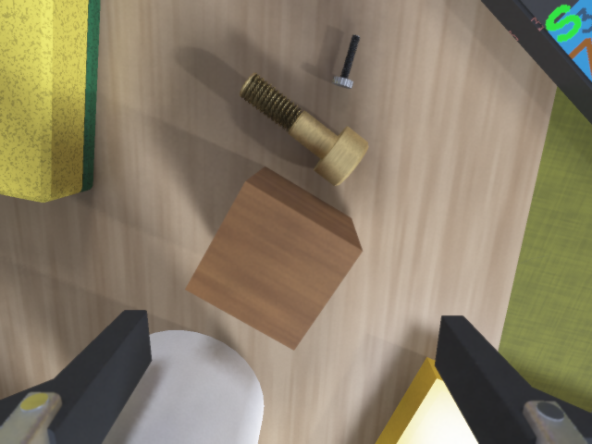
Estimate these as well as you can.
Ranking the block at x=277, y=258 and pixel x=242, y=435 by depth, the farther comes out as pixel x=242, y=435.
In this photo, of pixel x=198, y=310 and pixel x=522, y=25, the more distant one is pixel x=198, y=310.
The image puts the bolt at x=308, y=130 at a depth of 12.3 centimeters.
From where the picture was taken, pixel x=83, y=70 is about 12.7 centimeters away.
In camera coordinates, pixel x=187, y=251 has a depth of 15.2 centimeters.
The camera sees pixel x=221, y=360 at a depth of 15.2 centimeters.
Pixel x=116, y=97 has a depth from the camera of 13.8 centimeters.
